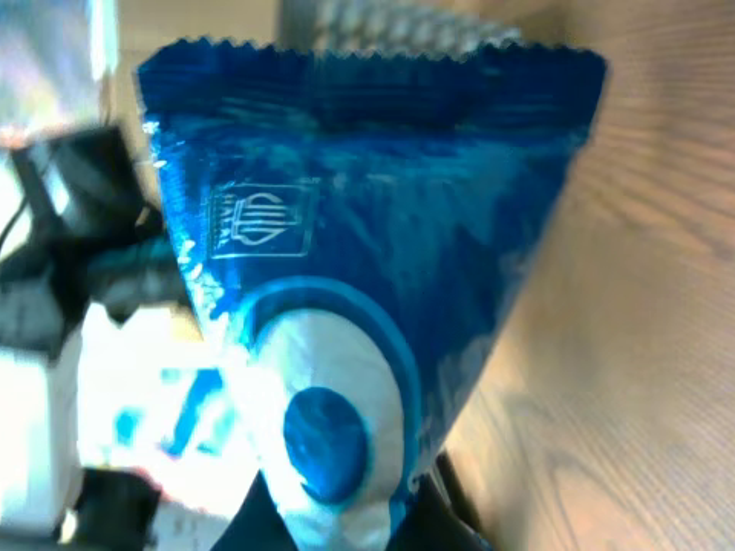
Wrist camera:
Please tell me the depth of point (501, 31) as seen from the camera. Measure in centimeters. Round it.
50 cm
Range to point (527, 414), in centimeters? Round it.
50 cm
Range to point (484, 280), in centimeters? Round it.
7 cm
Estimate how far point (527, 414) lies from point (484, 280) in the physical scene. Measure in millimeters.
475 mm
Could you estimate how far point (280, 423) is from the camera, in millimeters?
63 mm
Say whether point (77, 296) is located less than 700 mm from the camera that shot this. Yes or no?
Yes
